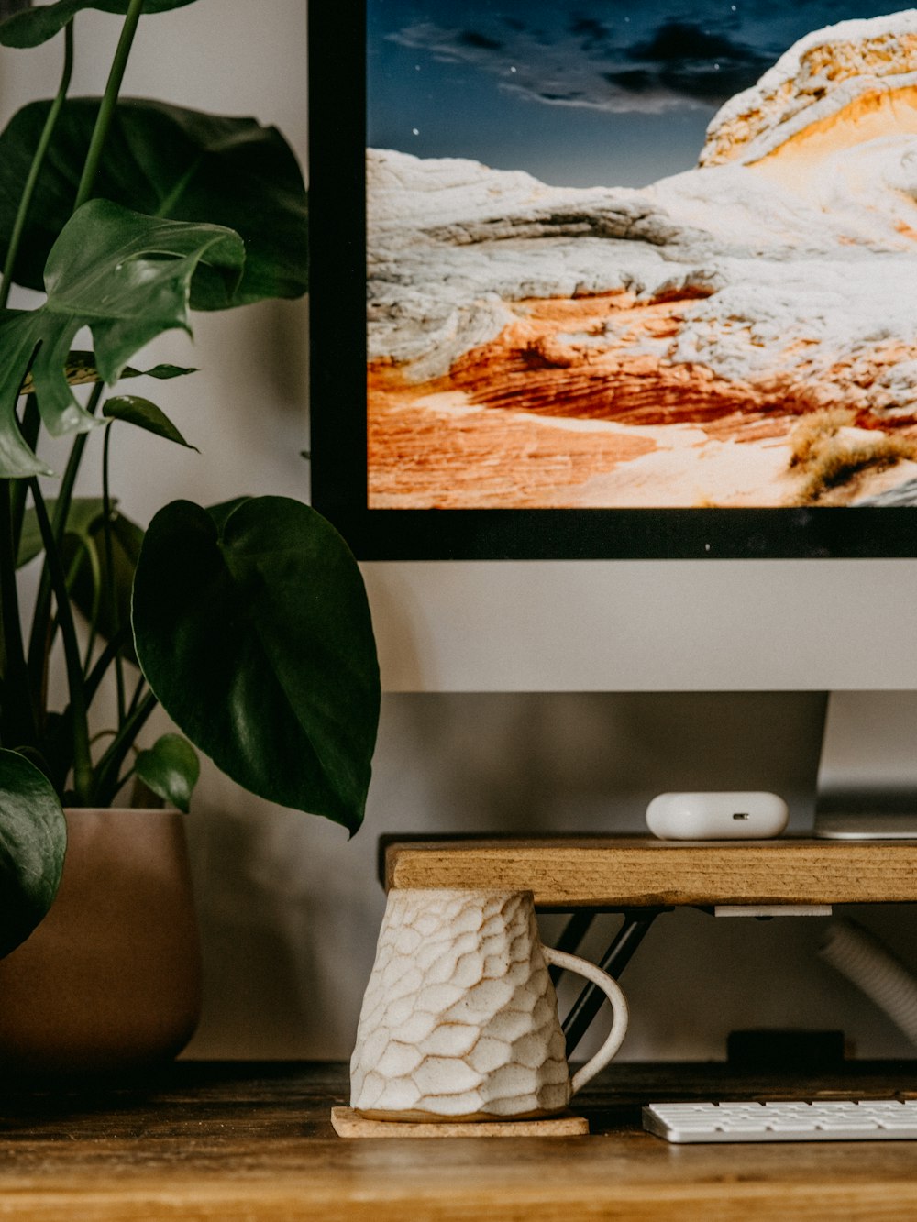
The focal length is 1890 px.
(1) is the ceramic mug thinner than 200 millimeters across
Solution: Yes
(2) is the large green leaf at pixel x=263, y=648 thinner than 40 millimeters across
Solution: No
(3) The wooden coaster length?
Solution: Roughly 99 millimeters
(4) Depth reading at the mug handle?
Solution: Roughly 766 millimeters
